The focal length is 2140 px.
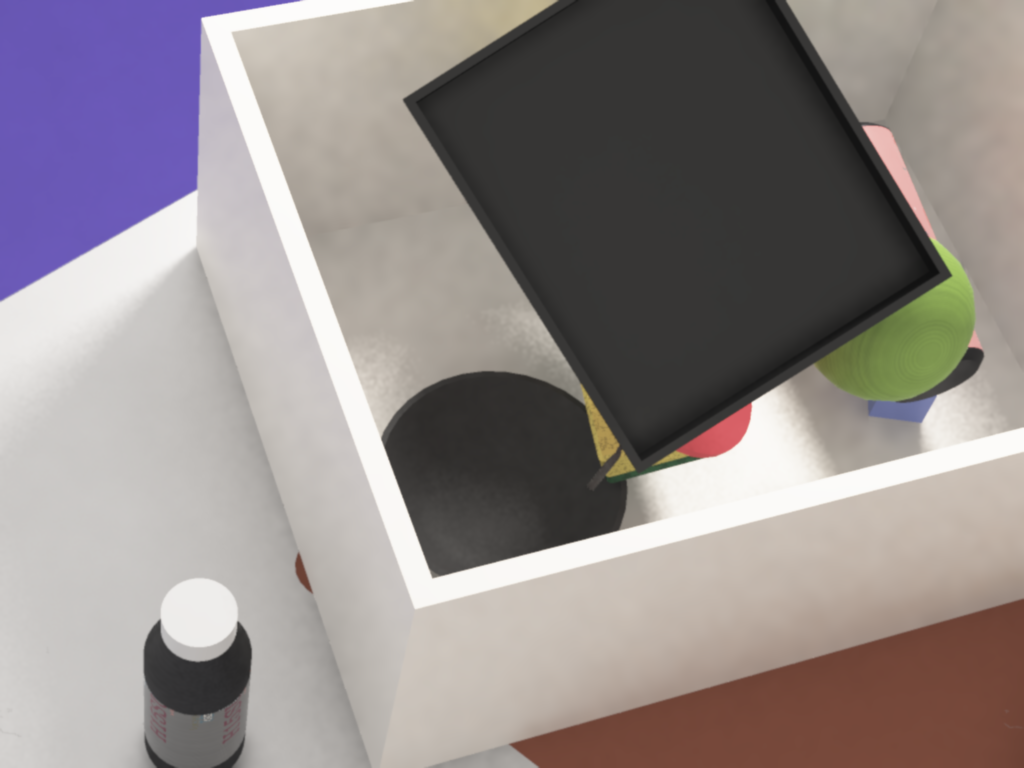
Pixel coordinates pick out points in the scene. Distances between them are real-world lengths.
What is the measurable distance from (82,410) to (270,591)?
0.430ft

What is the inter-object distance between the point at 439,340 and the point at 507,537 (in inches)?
4.59

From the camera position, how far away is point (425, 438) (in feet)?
3.35

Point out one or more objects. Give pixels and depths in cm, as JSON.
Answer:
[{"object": "tray", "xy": [677, 202], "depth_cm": 90.8}, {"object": "bowl", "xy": [498, 470], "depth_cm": 103.0}]

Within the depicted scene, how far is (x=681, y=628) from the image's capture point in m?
0.92

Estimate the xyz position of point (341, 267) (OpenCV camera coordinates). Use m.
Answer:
(-0.086, -0.059, 1.086)

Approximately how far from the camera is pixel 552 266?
0.91m

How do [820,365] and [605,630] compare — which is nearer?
[605,630]

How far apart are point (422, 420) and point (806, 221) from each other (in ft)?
0.71

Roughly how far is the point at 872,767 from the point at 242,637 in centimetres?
30.6

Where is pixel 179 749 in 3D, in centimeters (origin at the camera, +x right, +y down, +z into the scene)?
(-14.0, 15.4, 90.3)

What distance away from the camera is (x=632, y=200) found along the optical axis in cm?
90.7

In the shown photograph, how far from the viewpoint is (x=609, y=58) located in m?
0.90

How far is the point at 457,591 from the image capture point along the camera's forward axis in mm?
809

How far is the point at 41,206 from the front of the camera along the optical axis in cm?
200.2

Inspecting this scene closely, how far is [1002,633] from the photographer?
3.374 ft

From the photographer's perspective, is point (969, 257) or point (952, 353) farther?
point (969, 257)

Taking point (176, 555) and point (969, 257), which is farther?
point (969, 257)
